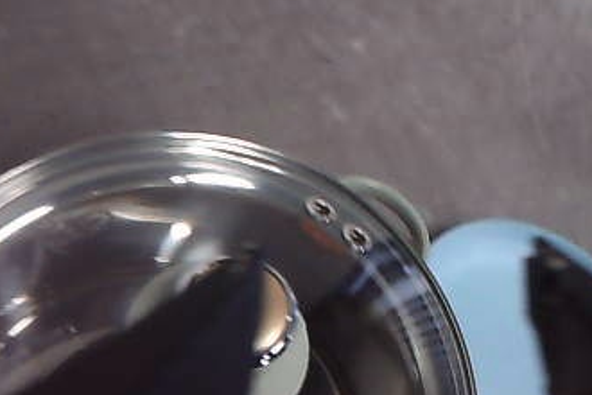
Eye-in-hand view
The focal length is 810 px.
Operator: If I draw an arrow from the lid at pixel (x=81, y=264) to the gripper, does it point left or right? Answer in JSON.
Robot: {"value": "right"}
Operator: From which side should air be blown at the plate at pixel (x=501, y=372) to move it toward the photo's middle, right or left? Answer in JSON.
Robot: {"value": "right"}
